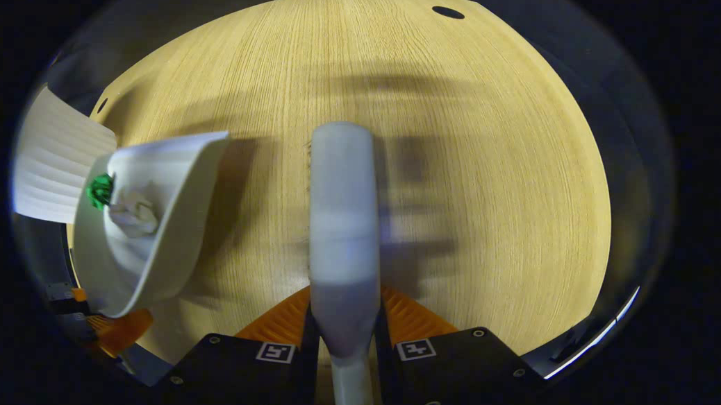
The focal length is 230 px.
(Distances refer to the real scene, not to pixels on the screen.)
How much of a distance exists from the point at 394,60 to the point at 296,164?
15.4 centimetres

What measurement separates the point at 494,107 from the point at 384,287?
20.6cm

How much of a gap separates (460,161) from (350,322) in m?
0.150

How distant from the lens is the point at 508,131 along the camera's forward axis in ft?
0.547

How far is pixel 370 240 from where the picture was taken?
0.369 feet

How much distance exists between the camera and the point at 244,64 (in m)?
0.182

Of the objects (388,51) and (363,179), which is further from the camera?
(388,51)

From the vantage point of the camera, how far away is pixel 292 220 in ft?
0.522

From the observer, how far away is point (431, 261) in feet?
0.502

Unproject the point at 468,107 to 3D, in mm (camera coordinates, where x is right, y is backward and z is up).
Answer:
(102, -170, 97)

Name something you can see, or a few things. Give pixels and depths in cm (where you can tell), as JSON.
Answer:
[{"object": "wooden desk", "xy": [447, 145], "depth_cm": 16.5}, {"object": "small broom", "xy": [342, 214], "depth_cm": 11.0}, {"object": "dustpan", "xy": [169, 214]}]

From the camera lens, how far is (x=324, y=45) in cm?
18.3

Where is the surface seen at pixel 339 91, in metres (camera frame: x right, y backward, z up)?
(-0.017, -0.173, 0.112)

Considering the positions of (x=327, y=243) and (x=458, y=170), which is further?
(x=458, y=170)

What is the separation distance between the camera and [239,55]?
0.186m

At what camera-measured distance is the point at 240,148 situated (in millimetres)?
167

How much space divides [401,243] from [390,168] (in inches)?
2.47
